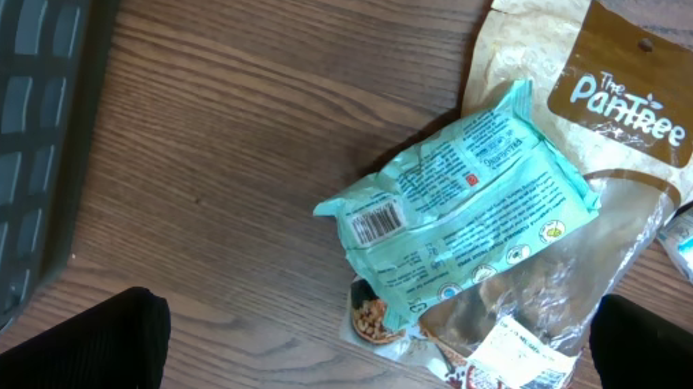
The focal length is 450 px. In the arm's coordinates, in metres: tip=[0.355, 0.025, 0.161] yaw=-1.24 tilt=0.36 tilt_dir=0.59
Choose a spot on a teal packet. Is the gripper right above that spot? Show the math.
Teal packet: pixel (477, 197)
Where the gripper would land: (397, 195)
Error right in the picture ≈ 0.039 m
Error up in the picture ≈ 0.002 m
Picture right, in the arm's axes = (cos(yaw), sin(yaw)) = (cos(-1.24), sin(-1.24)) = (0.325, -0.946)
Picture up, in the arm's axes = (-sin(yaw), cos(yaw)) = (0.946, 0.325)
Move = error right · picture right + error up · picture up = 0.039 · (0.325, -0.946) + 0.002 · (0.946, 0.325) = (0.015, -0.036) m
Goal = tip + move = (0.355, 0.025) + (0.015, -0.036) = (0.370, -0.011) m
Distance to move = √(0.015² + (-0.036)²) = 0.039 m
Lined up (within 0.02 m)? 0.039 ≥ 0.02, so no
